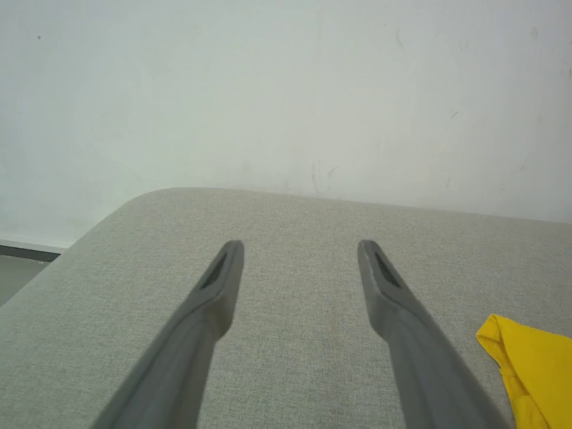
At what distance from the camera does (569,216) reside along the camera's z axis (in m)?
0.505

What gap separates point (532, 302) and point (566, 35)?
42.8 cm

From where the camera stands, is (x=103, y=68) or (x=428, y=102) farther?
(x=103, y=68)

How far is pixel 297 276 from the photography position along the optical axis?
29.3cm

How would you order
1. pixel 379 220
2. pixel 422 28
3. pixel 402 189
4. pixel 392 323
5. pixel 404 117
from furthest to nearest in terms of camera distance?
pixel 402 189 > pixel 404 117 > pixel 422 28 > pixel 379 220 > pixel 392 323

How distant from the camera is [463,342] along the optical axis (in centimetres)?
21.9

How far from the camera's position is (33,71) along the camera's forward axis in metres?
0.575

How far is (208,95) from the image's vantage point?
1.798ft

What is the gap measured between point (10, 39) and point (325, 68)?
1.947 ft

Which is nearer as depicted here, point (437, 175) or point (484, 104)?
point (484, 104)

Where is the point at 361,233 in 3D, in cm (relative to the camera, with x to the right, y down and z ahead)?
(9.2, 2.4, 35.3)

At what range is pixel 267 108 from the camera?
53.7 centimetres

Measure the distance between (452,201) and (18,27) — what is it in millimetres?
876

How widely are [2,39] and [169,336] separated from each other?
2.588 ft

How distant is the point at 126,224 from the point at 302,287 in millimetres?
251

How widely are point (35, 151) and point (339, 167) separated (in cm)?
67.6

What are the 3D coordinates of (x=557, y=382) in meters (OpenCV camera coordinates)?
(0.191, 0.120, 0.184)

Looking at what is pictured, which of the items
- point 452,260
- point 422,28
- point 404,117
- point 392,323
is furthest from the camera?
point 404,117

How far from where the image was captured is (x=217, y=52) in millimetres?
508

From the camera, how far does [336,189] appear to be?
58.4cm

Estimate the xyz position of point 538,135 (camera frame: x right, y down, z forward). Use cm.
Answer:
(43.4, -13.6, 45.3)

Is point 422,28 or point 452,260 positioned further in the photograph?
point 422,28

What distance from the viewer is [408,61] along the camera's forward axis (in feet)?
1.480
